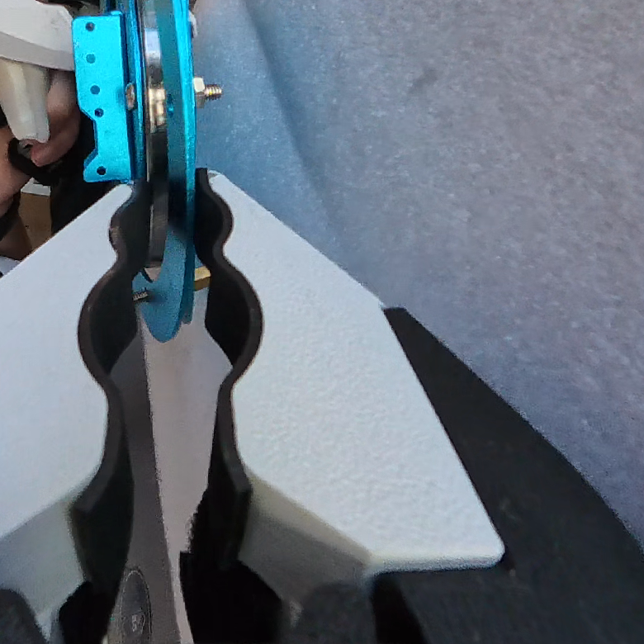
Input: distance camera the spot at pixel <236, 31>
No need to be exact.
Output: 20 centimetres.
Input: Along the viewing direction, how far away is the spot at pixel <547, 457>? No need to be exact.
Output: 8 centimetres.
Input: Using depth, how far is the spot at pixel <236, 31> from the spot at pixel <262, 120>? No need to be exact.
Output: 4 centimetres.
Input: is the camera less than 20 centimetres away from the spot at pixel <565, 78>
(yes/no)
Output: Yes.
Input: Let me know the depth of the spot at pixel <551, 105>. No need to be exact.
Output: 10 centimetres.
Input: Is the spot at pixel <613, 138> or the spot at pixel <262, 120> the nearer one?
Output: The spot at pixel <613, 138>.
